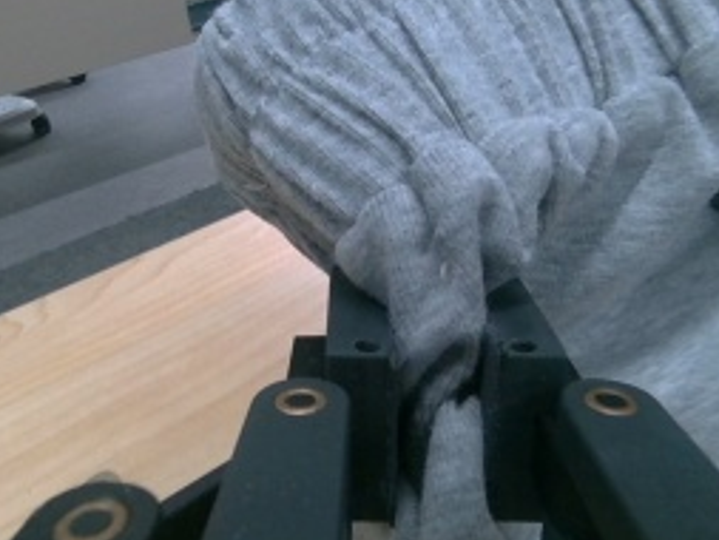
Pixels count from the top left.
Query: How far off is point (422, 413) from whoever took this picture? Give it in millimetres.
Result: About 87 millimetres.
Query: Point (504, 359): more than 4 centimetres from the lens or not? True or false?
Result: True.
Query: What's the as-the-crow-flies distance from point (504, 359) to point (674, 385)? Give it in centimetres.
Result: About 5.3 centimetres.
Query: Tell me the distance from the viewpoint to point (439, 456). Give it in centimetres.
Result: About 8.3 centimetres.
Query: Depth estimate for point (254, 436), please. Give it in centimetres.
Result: About 6.5 centimetres.
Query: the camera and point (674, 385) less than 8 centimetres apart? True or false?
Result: False.
